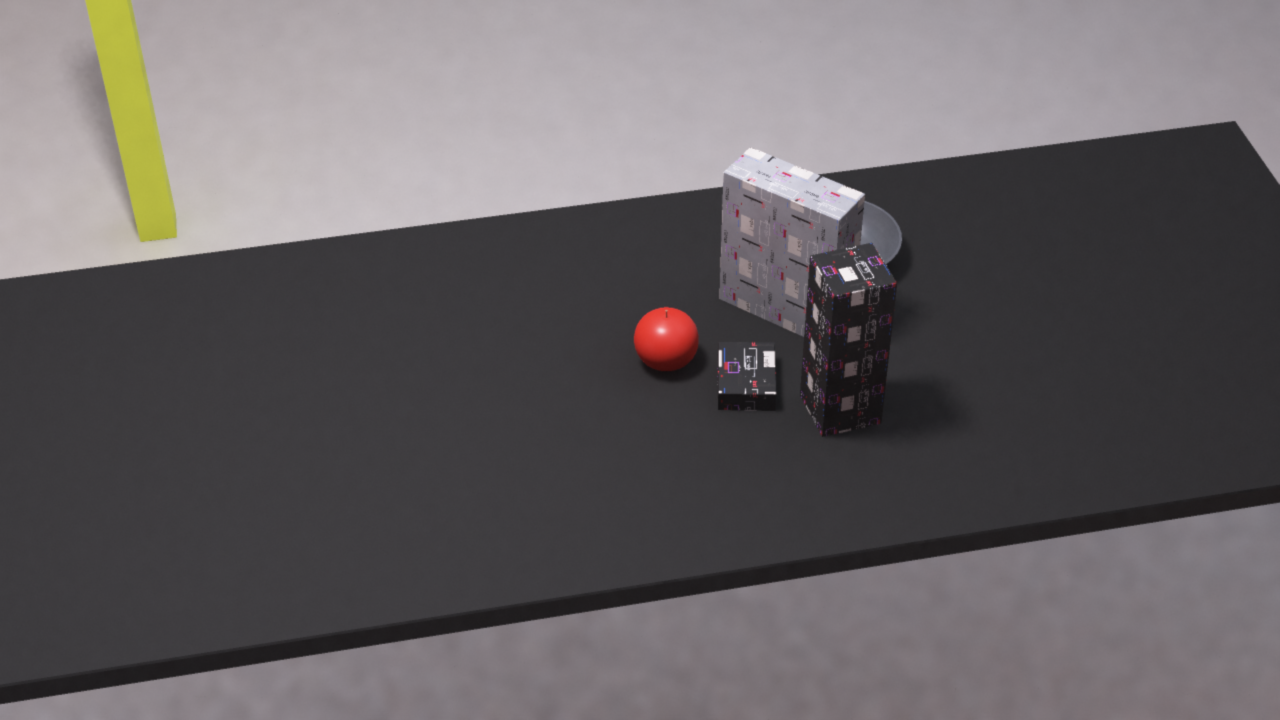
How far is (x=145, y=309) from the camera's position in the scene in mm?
2368

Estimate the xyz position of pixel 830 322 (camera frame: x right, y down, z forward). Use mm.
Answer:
(200, -39, 2095)

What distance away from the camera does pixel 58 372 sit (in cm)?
229.0

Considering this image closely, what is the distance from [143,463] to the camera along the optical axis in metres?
2.184

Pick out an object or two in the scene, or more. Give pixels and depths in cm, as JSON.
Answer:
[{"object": "box", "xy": [847, 338], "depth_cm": 211.5}]

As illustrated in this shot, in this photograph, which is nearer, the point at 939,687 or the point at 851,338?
the point at 851,338

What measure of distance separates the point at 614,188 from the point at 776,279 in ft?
5.426

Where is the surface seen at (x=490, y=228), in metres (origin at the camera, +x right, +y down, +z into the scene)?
(-0.186, -0.164, 2.476)

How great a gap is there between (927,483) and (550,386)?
441mm

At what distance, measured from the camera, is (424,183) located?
393.4 centimetres

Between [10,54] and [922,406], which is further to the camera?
[10,54]

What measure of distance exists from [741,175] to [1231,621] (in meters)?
1.349

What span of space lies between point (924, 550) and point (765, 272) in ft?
1.288

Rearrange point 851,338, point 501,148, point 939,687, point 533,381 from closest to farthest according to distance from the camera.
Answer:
point 851,338, point 533,381, point 939,687, point 501,148

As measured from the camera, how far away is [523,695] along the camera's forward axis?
302.2 centimetres

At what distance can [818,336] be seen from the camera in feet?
7.037

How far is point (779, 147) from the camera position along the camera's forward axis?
4015 mm

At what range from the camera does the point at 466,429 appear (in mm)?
2220
